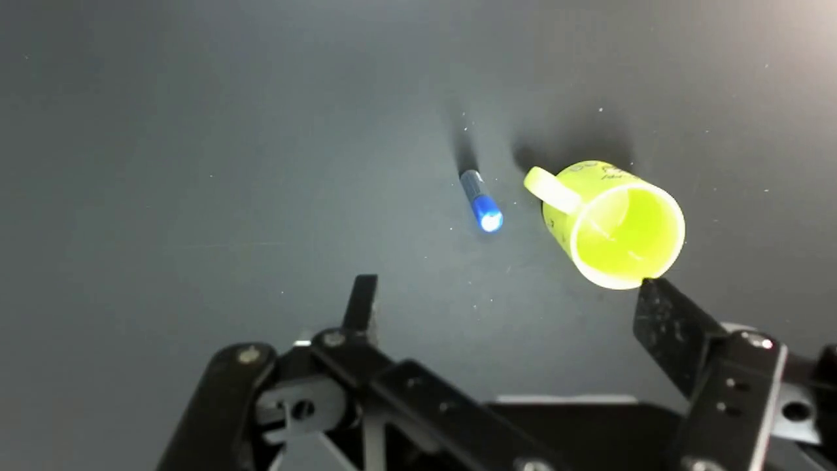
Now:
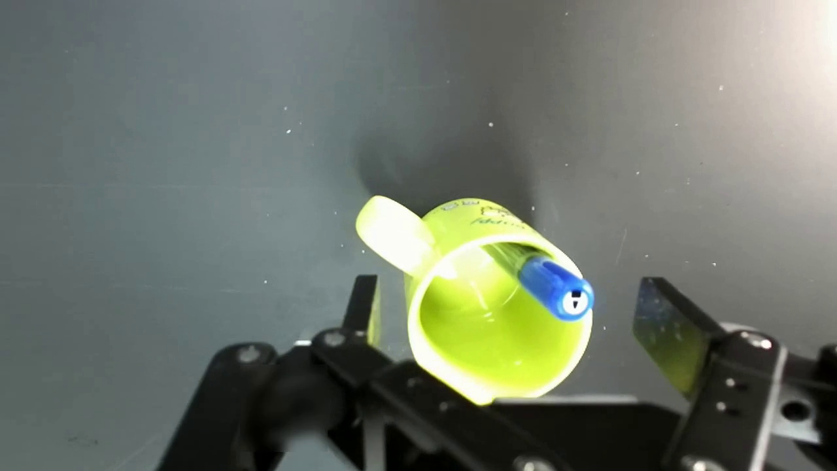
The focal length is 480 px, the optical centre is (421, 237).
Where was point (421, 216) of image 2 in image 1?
[554, 176]
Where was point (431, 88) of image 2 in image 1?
[560, 90]
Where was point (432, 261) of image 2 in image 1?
[580, 209]
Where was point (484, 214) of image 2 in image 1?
[607, 172]
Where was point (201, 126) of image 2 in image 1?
[410, 132]
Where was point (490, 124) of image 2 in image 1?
[600, 109]
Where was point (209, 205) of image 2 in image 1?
[415, 182]
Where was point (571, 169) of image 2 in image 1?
[658, 133]
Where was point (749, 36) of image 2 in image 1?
[788, 26]
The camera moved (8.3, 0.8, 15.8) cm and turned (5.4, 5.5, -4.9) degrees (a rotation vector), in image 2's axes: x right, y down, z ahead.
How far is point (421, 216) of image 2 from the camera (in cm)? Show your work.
In image 1: (554, 176)
Lens distortion: small
With the camera's turn undone = (554, 176) rotated by (-5.4, -5.5, 4.9) degrees = (508, 232)
Shift in x = 508 - 421 = 87 px
Pixels from centre = 508 - 421 = 87 px
Depth = (focal length · move right - pixels from centre · move ahead) / shift = (480 · 8.3 - 87 · 15.8) / 87 = (3984 - 1374.6) / 87 = 2609.4 / 87 = 30.0 cm
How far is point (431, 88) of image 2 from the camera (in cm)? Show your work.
In image 1: (560, 90)
Lens distortion: small
With the camera's turn undone = (560, 90) rotated by (-5.4, -5.5, 4.9) degrees = (518, 151)
Shift in x = 518 - 431 = 87 px
Pixels from centre = 518 - 421 = 97 px
Depth = (focal length · move right - pixels from centre · move ahead) / shift = (480 · 8.3 - 97 · 15.8) / 87 = (3984 - 1532.6) / 87 = 2451.4 / 87 = 28.2 cm
